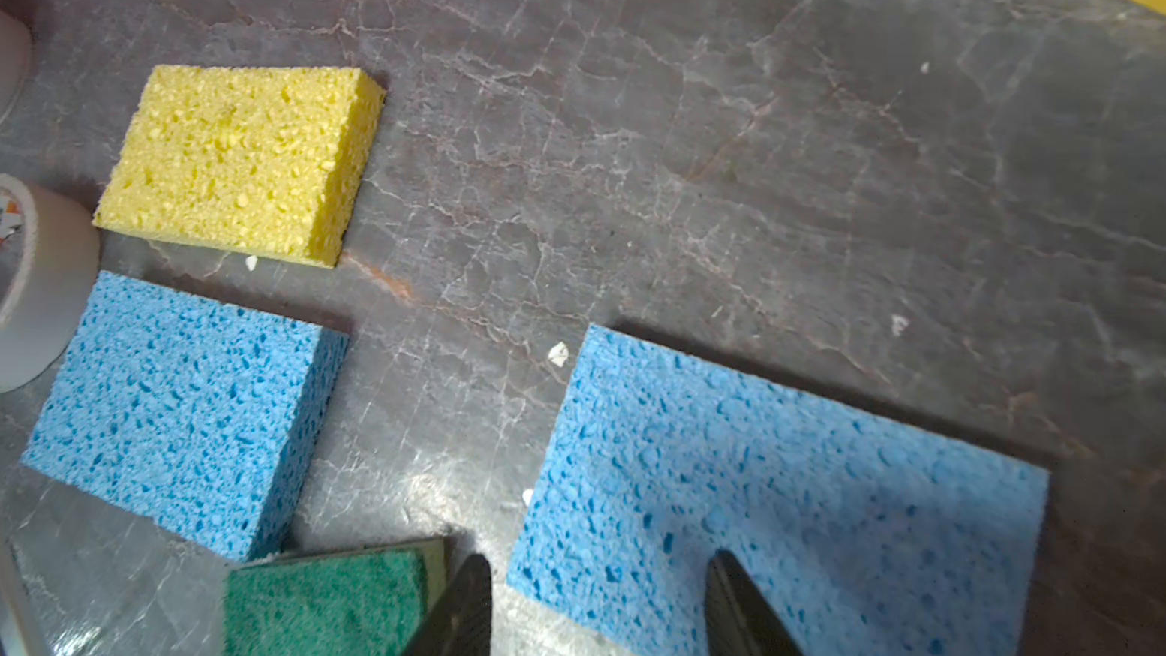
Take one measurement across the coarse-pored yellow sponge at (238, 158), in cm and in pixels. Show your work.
Physical span ≈ 7.7 cm
Edge pixels: (224, 249), (253, 68)
Span in the image = √((253 - 224)² + (249 - 68)²) = 183 px
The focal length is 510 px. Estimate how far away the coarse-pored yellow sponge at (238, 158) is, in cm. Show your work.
Depth = focal length · physical span / span in the image = 510 · 7.7 / 183 = 21.5 cm
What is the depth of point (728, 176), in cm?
17.1
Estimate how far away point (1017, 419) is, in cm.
13.6
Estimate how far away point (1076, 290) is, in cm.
13.9
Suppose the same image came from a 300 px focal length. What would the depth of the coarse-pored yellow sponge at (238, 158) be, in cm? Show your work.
Depth = focal length · physical span / span in the image = 300 · 7.7 / 183 = 12.6 cm
